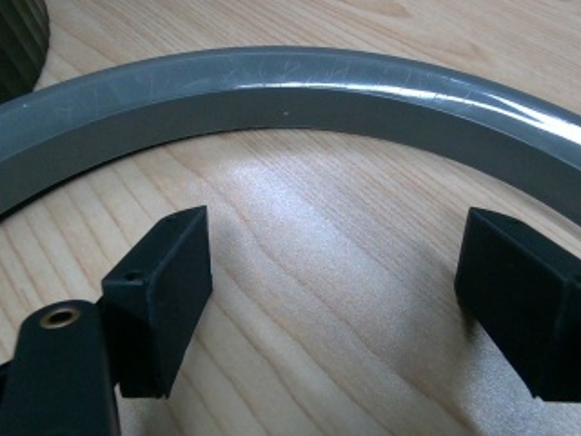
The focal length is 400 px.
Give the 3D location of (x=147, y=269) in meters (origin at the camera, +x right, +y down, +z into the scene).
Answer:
(-0.024, 0.009, 0.065)

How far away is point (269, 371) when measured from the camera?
0.315 ft

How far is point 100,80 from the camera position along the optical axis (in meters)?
0.114

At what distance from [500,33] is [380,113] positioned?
3.04 inches

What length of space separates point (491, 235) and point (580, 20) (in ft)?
0.456

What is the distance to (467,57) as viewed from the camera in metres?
0.149

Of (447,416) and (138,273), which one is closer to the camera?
(138,273)

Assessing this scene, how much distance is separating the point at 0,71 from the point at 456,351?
0.161 metres

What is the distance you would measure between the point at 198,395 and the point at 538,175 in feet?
0.363

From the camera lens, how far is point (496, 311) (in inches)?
3.04

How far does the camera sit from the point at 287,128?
13.2cm

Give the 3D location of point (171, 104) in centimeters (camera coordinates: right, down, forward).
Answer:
(-3.5, -3.4, 11.7)

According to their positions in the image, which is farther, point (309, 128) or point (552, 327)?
point (309, 128)

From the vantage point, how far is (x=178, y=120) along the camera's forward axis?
12.3 centimetres

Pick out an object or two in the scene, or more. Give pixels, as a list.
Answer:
- grey ring (293, 100)

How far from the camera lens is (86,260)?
4.38 inches

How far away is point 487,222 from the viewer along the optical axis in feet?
0.264

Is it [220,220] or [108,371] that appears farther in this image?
[220,220]
